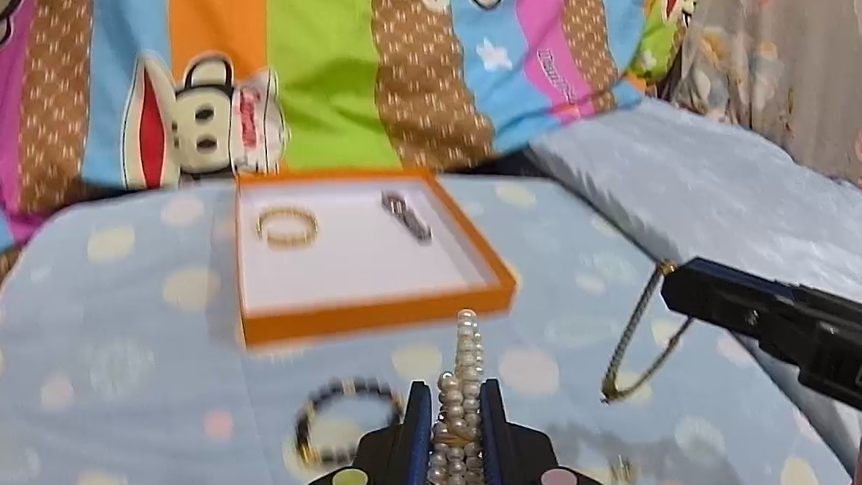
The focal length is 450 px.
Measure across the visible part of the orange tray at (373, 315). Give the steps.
Real size ≈ 21.7 cm
Edges: (236, 263), (481, 231)
Size in pixels = sqrt((481 - 236)^2 + (263 - 231)^2) = 247 px
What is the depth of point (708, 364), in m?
0.36
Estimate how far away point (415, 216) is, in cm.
44.8
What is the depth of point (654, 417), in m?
0.30
